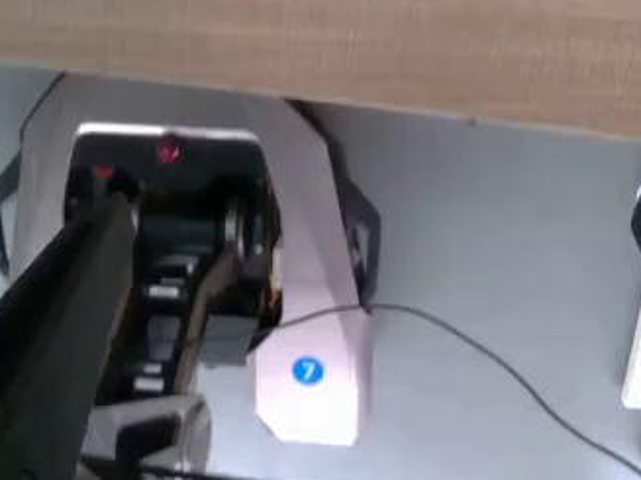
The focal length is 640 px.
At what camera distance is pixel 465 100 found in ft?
1.11

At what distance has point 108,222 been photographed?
4.37 inches

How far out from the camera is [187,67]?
349 mm

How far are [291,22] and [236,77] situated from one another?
0.04 metres

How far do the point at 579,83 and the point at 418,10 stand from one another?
0.09m

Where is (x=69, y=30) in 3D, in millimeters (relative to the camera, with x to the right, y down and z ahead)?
(-136, -114, 349)

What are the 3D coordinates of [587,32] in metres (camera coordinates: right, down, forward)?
(0.134, -0.104, 0.319)

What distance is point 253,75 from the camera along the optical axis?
34.7cm

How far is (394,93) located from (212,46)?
0.10 m

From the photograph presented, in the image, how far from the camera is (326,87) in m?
0.34

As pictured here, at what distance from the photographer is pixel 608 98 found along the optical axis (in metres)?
0.33

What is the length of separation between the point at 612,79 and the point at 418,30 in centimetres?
10.3

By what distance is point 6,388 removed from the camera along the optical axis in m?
0.08

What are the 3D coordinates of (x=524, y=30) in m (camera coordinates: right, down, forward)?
(0.103, -0.106, 0.322)

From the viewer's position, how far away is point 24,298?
91 millimetres

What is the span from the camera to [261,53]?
1.120ft
